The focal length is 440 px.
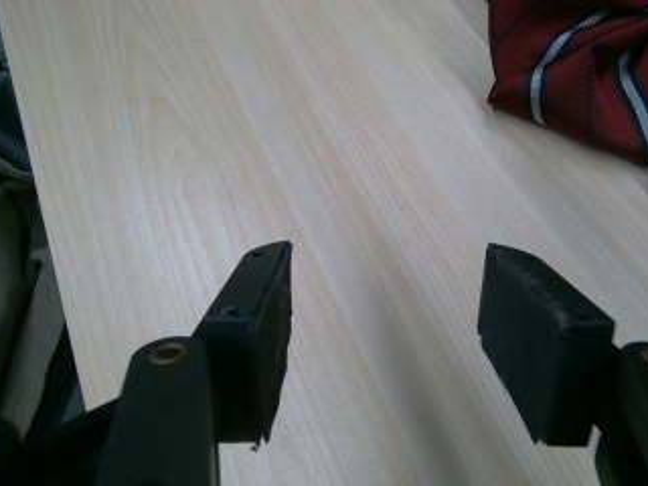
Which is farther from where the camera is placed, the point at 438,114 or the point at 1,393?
the point at 1,393

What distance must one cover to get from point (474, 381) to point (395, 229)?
2.48 inches

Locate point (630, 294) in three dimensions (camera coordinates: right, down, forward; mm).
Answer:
(108, 18, 149)

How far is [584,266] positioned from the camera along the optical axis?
155 mm

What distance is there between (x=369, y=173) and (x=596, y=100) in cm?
8.8

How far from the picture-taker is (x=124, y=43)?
23.6 centimetres

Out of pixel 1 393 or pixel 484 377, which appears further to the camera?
pixel 1 393

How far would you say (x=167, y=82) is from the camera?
0.222 metres

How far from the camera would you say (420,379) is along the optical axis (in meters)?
0.154

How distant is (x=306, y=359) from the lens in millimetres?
165

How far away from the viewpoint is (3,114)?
30.3 cm

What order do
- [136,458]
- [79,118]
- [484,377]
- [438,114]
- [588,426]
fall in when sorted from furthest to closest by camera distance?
1. [79,118]
2. [438,114]
3. [484,377]
4. [588,426]
5. [136,458]

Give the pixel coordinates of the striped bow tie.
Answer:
[606, 84]

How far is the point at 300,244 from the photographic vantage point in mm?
180

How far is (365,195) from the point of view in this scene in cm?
18.1

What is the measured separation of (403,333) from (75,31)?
239mm

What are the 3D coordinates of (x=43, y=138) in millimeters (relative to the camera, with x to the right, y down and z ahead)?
(-140, -52, 226)

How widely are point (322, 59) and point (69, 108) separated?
132 mm
